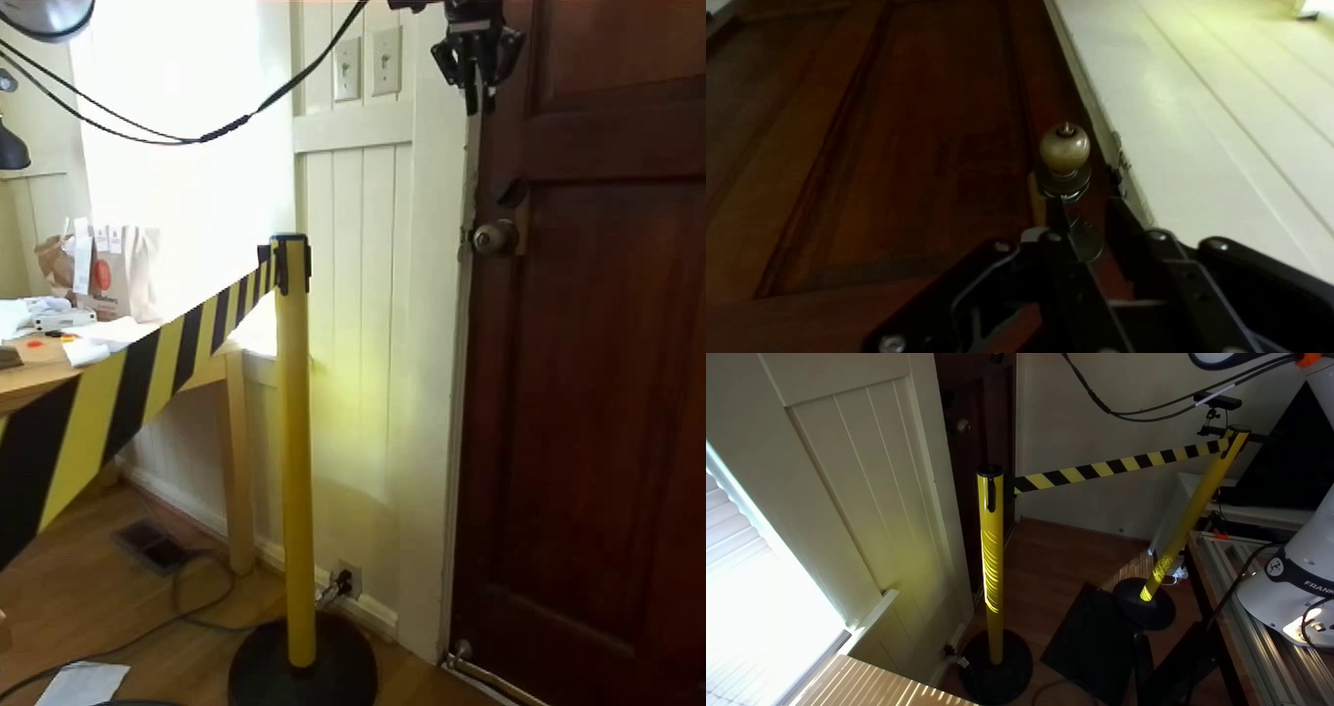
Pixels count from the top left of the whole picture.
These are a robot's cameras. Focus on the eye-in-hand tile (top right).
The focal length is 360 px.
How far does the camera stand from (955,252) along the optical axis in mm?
421

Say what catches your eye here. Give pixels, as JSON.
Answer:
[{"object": "lock plate", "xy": [1089, 242]}]

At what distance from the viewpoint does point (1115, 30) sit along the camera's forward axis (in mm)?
586

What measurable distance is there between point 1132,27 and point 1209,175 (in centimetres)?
34.5

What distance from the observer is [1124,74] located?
48.9 cm

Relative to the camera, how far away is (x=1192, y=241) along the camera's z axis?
0.300 m

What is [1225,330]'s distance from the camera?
0.076 metres

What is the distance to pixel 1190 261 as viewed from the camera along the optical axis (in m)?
0.106

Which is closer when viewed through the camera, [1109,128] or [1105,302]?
[1105,302]

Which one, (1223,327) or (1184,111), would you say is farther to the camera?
(1184,111)

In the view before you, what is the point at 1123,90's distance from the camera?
0.461 m

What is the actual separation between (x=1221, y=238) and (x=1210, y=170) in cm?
26.9

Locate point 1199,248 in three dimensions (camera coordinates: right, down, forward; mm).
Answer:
(60, 24, 122)

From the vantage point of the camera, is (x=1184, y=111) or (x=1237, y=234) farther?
(x=1184, y=111)

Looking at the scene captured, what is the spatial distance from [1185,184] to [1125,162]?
0.061 metres

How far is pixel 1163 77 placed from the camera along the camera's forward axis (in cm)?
48.4

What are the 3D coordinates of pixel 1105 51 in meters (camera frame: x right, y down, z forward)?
(0.122, -0.188, 0.534)

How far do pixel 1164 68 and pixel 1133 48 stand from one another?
6.4cm
